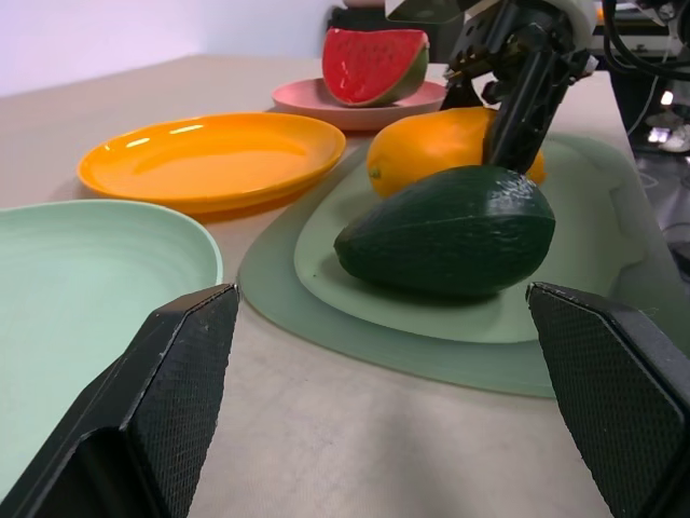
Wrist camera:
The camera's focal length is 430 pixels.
<question>Would you say the spot at [642, 412] lies more than 110 mm from where the camera is?</question>
<answer>no</answer>
<question>How far off is the spot at [628, 309] from whoever took this picture in mm? Use a full sentence.</question>
<answer>In this image, the depth of the spot at [628, 309] is roughly 74 mm.</answer>
<question>In terms of distance to the camera, which is greater: the spot at [344, 233] or the spot at [176, 479]? Use a full sentence.</question>
<answer>Ranking the spot at [344, 233] and the spot at [176, 479] by depth, the farther comes out as the spot at [344, 233].</answer>
<question>Give me the range from the camera to the spot at [326, 207]. Report lengths in mm. Use a full sentence.</question>
<answer>The spot at [326, 207] appears at a camera distance of 259 mm.</answer>
<question>depth of the spot at [464, 106]
Report lengths in mm. Use a full sentence.</question>
<answer>In camera coordinates, the spot at [464, 106] has a depth of 266 mm.</answer>
